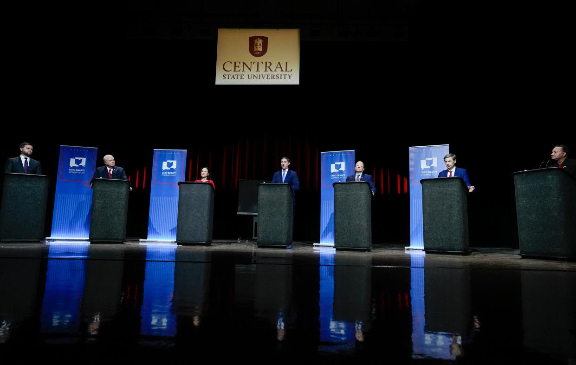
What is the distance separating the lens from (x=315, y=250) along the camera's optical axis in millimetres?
4180

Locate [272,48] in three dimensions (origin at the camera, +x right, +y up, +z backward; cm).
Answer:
(-32, 272, -641)

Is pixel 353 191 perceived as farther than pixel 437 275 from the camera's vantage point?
Yes

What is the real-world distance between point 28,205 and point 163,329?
4.90 m

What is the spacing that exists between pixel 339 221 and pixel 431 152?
2.15 meters

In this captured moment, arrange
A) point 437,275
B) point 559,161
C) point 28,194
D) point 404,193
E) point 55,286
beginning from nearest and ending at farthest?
point 55,286
point 437,275
point 559,161
point 28,194
point 404,193

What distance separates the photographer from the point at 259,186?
15.2ft

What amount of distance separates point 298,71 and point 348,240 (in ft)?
12.0

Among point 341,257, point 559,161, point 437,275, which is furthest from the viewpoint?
point 559,161

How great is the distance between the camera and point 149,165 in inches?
292

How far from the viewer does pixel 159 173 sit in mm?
6344

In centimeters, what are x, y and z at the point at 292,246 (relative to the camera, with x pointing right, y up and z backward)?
(7, -102, -504)

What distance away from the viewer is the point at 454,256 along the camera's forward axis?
3.60 metres

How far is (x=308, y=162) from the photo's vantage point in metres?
7.17

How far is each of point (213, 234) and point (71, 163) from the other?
3.14 m

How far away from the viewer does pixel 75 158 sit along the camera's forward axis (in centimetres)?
607

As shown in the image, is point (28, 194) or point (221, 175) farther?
point (221, 175)

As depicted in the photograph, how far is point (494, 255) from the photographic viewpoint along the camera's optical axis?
12.6 feet

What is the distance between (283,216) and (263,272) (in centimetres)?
282

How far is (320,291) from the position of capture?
3.92ft

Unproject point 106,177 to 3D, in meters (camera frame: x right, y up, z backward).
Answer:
(-2.98, 0.08, -5.19)

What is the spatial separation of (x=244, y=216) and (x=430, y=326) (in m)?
6.71

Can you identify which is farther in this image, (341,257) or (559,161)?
(559,161)
